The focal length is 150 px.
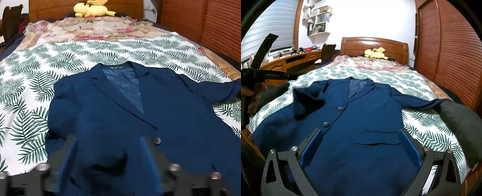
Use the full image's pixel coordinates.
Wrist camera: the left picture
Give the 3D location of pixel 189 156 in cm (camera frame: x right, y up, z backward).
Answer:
(14.6, -11.9, -26.5)

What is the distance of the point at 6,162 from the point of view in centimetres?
20.9

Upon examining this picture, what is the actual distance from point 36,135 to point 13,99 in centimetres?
17.9

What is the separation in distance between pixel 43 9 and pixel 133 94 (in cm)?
162.0

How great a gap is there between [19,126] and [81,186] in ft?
0.716

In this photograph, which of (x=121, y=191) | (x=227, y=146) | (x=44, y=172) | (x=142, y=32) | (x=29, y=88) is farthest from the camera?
(x=142, y=32)

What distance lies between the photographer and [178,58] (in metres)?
0.695

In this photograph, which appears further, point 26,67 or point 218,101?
point 26,67

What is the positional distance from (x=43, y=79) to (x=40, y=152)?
0.283m

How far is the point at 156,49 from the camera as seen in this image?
771mm

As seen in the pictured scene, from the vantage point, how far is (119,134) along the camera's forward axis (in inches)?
11.66

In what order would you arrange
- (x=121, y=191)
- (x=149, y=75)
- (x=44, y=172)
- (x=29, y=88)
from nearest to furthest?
(x=44, y=172)
(x=121, y=191)
(x=29, y=88)
(x=149, y=75)

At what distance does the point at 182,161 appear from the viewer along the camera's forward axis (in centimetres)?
25.6

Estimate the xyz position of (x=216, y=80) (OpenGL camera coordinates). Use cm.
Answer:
(43.6, 8.2, -56.0)

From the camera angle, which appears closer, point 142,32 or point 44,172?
point 44,172

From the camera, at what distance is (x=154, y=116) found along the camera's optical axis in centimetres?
35.9

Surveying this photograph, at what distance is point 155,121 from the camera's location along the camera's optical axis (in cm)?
34.5

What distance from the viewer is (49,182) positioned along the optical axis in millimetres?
62

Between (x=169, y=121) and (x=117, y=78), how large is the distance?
23.0cm

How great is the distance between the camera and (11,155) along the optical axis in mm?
226

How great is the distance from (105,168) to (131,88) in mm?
279

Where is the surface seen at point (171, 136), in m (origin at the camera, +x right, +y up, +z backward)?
(0.116, -0.085, -0.308)

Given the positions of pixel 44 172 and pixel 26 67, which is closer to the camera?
pixel 44 172
